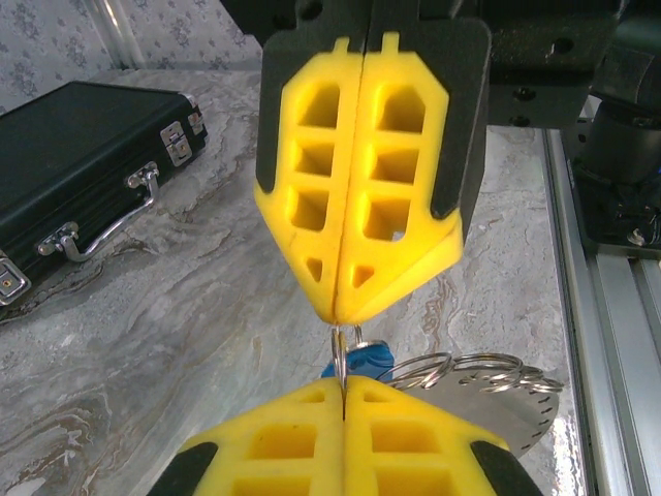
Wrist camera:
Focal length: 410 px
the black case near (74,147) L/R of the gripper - Left.
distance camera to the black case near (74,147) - 0.365 metres.
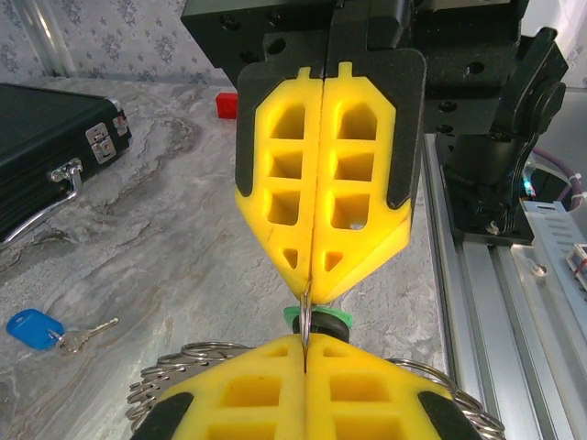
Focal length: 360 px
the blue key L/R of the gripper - Left.
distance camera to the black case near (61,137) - 0.360 metres.
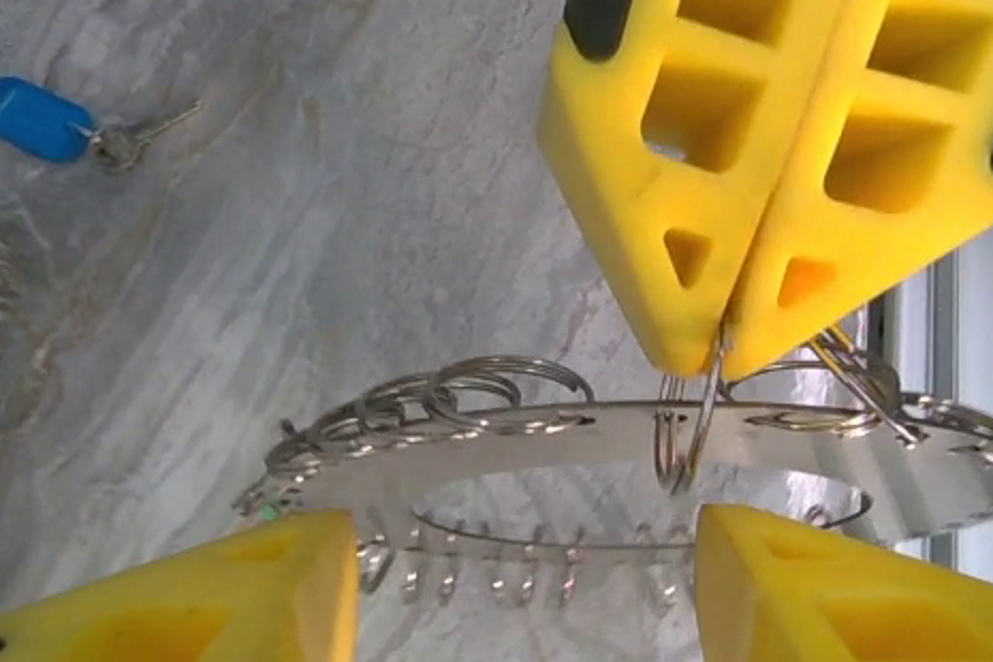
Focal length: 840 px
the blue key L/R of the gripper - Left.
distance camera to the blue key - 0.291 metres.
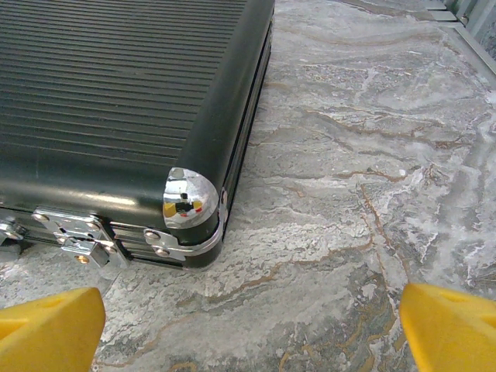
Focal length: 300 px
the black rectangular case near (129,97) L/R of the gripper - Left.
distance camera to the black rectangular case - 0.131 metres.
